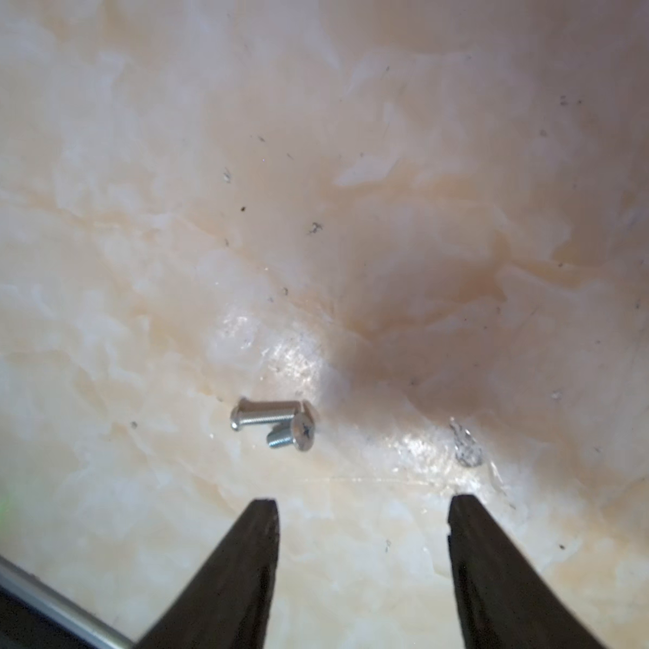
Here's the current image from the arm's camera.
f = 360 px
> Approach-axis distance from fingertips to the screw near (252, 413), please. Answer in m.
0.039
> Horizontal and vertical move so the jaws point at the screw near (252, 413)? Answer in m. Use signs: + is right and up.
[-0.038, 0.003]
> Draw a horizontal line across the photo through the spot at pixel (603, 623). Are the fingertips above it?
yes
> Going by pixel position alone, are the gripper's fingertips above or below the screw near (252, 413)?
below
